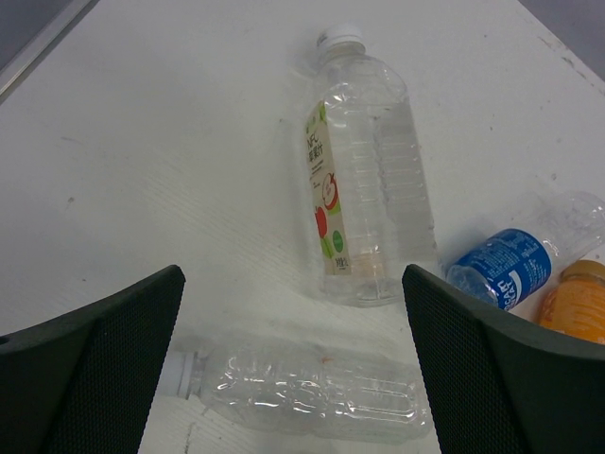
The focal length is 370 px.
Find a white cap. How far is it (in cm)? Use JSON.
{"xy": [175, 377], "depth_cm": 24.7}
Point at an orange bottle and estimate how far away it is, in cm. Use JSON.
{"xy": [572, 311], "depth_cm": 34.7}
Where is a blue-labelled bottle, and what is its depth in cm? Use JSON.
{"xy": [501, 271], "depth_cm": 31.5}
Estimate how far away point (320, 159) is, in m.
0.288
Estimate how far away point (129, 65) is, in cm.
30.4
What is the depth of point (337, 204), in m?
0.271
